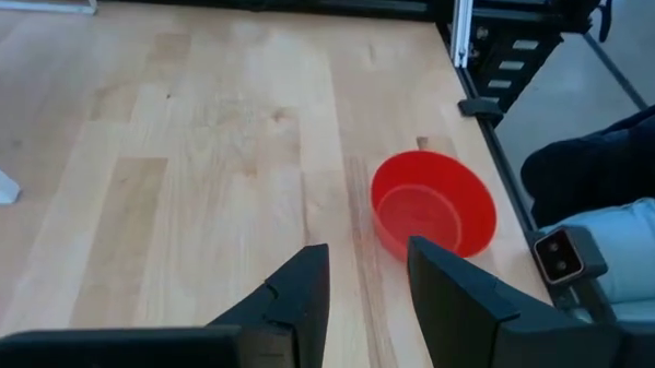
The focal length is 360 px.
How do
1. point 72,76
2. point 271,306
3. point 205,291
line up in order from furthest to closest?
point 72,76, point 205,291, point 271,306

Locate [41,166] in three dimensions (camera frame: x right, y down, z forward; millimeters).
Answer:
(-280, -17, 346)

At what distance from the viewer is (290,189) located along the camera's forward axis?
367 millimetres

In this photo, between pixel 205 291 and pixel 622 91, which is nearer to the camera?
pixel 205 291

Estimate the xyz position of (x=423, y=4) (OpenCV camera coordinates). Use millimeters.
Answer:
(158, -295, 580)

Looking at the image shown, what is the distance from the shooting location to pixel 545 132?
1753 millimetres

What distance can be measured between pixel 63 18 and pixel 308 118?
0.36 m

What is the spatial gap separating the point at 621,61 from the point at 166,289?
2.87 meters

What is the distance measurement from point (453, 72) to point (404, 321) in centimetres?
37.0

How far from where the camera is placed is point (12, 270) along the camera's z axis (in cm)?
29.0

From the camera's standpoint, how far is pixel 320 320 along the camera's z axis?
84 millimetres

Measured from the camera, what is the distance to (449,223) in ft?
1.19

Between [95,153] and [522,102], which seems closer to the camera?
[95,153]

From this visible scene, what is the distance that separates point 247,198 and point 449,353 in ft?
0.98

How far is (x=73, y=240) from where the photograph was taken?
1.015ft

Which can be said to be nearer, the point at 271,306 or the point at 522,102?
the point at 271,306

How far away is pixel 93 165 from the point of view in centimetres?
35.4

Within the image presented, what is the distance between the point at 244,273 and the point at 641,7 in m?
3.65

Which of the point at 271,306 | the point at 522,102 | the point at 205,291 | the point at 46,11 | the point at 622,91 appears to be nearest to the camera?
the point at 271,306

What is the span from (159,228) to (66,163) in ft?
0.41

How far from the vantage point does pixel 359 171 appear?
390 millimetres

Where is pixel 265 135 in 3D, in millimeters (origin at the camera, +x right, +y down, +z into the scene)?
(-70, -54, 403)

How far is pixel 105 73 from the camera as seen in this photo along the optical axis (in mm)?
427
